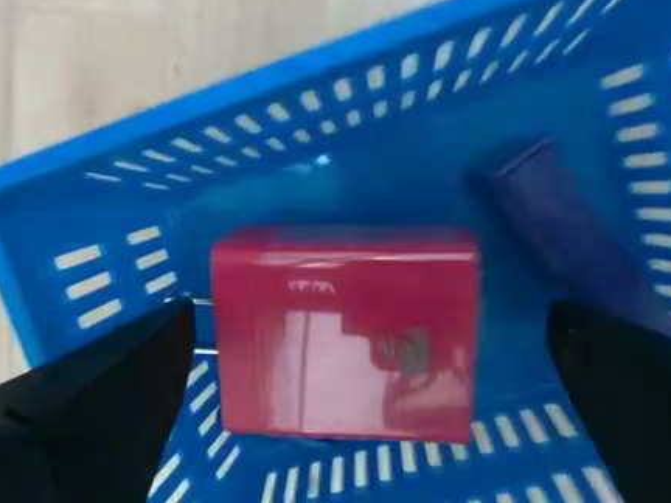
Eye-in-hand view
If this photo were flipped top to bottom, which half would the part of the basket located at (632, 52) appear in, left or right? right
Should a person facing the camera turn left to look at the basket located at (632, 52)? yes
